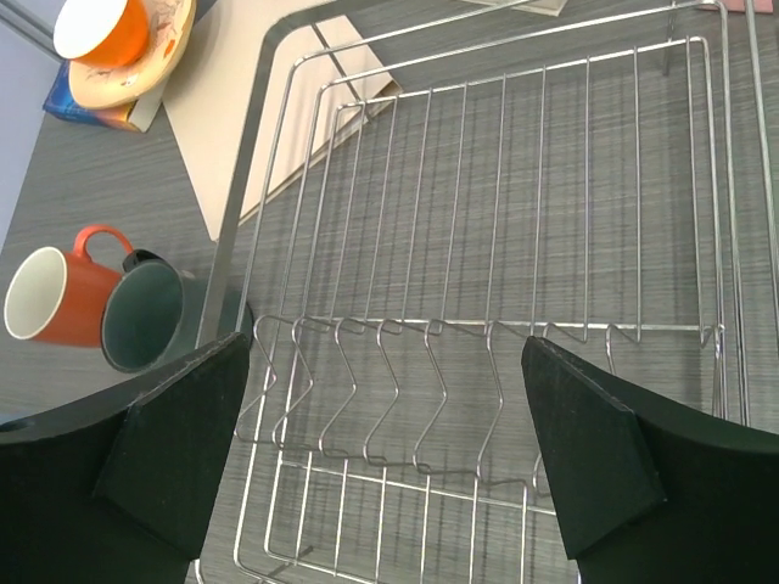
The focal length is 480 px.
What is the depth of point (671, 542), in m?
0.071
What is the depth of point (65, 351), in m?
0.525
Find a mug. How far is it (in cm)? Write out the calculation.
Pixel: (68, 315)
Edge pixels: (46, 340), (84, 228)
Apparent span = sqrt((84 - 46)^2 + (340 - 228)^2) = 118 px
Real span ≈ 10.1 cm
Distance = focal length * real span / apparent span = 480 * 10.1 / 118 = 41.1 cm
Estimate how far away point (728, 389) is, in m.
0.269
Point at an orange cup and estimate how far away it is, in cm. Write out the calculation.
Pixel: (99, 33)
Edge pixels: (54, 34), (149, 34)
Apparent span = 149 - 54 = 95 px
Real span ≈ 10.9 cm
Distance = focal length * real span / apparent span = 480 * 10.9 / 95 = 55.1 cm
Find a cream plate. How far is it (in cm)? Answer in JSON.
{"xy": [95, 88], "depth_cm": 56.7}
